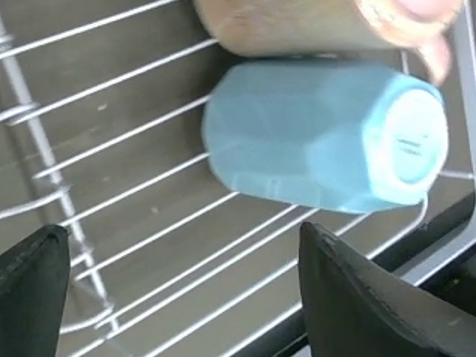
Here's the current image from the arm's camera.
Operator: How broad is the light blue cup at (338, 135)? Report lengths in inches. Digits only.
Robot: 2.8
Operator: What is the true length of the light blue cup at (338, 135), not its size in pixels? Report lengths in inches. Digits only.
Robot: 5.0
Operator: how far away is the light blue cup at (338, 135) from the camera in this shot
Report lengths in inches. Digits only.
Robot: 10.2
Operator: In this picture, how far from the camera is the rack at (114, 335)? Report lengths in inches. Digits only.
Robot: 13.9
